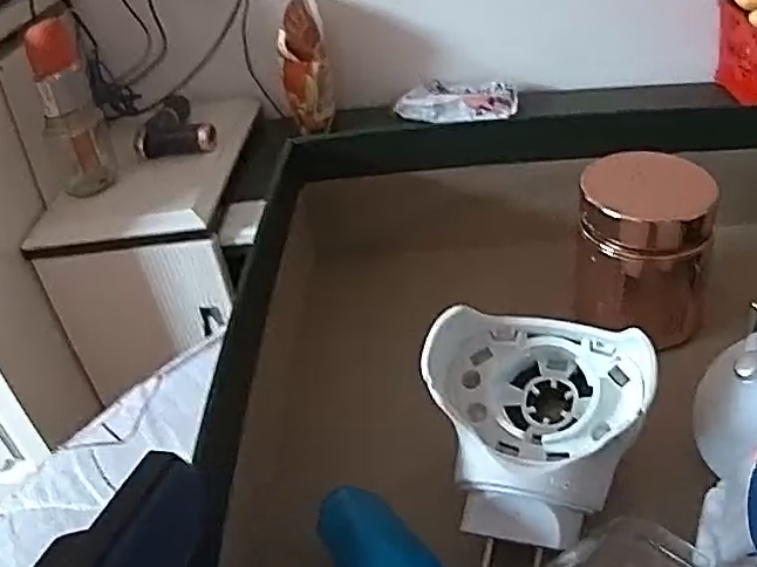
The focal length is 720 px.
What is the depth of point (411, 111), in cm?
112.6
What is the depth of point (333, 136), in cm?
26.0
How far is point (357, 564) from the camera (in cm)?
15.4
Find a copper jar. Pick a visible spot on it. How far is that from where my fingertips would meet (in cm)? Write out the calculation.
Where the fingertips would meet: at (466, 444), depth ≈ 13.1 cm
Copper jar: at (650, 206), depth ≈ 21.3 cm
Forward = object depth − fingertip depth = 21.3 − 13.1 = 8.2 cm
Right of the fingertips ≈ 5.6 cm
Down from the fingertips ≈ -5.0 cm
Distance = √(forward² + right² + down²) = √(8.2² + 5.6² + (-5.0)²) = 11.1 cm
